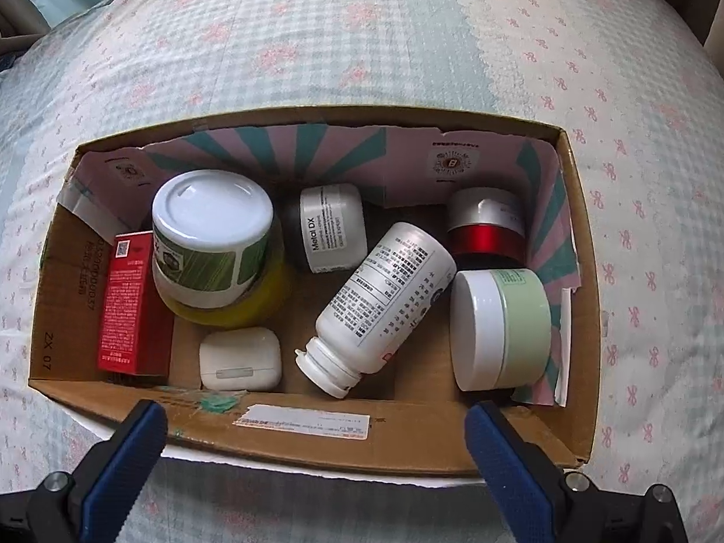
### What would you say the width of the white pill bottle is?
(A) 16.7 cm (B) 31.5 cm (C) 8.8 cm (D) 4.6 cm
D

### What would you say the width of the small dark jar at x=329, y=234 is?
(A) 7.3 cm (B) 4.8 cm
B

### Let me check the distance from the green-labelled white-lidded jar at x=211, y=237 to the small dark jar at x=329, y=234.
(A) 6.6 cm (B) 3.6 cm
A

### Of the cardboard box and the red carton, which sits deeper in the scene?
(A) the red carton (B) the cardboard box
A

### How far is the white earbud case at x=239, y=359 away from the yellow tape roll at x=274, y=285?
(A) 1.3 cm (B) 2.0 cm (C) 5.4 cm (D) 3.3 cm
C

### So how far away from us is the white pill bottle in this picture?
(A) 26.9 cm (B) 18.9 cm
B

